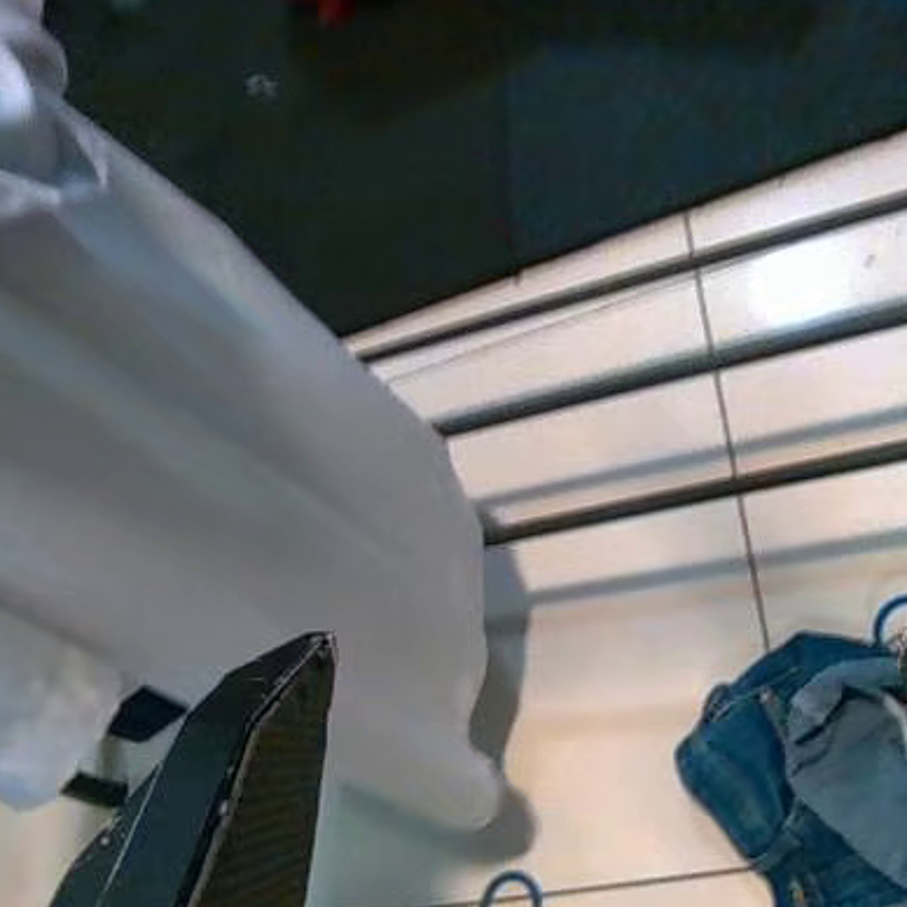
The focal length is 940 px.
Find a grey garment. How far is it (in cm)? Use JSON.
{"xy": [852, 770], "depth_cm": 62.4}
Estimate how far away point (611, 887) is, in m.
0.72
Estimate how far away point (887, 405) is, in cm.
76.3
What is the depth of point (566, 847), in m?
0.74
